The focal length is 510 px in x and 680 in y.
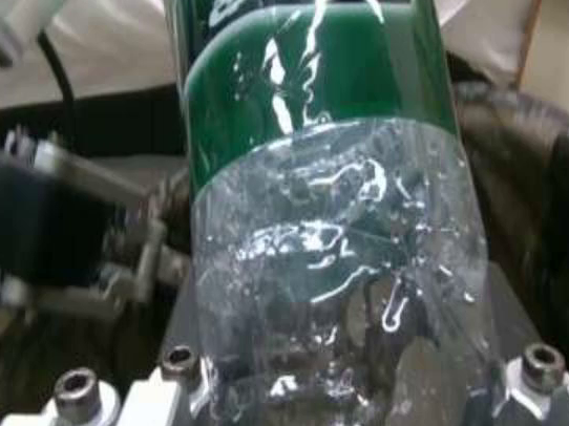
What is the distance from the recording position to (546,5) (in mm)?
917

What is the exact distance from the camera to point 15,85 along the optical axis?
60.8cm

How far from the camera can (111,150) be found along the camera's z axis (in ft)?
2.31

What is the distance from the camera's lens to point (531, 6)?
948 millimetres

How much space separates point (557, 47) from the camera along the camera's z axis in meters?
0.91

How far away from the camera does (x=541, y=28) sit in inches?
36.68

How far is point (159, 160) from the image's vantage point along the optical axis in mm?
725

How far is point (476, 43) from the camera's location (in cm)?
92.6

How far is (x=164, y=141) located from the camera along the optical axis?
0.72m
